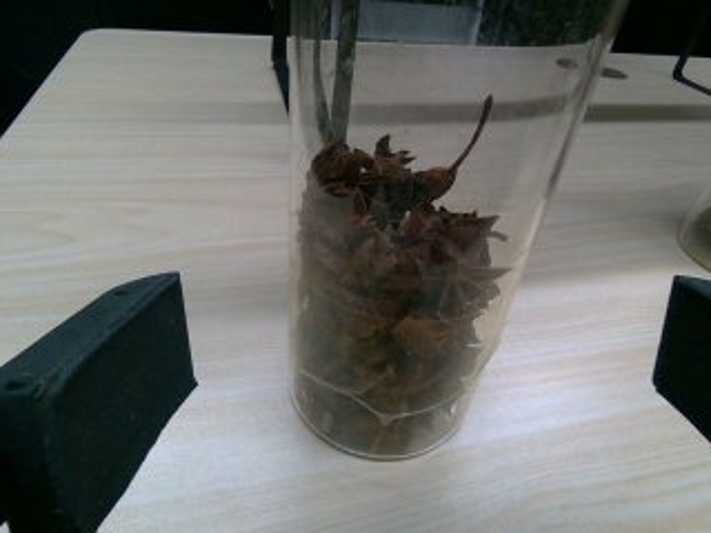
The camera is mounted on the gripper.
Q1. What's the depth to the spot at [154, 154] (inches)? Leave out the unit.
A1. 11.7

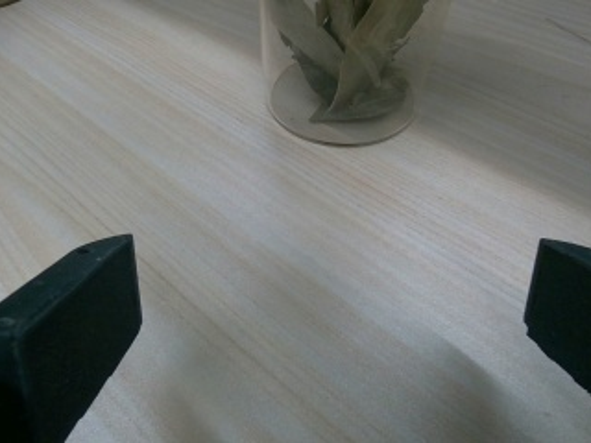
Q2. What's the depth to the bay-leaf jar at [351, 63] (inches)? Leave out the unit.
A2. 5.4

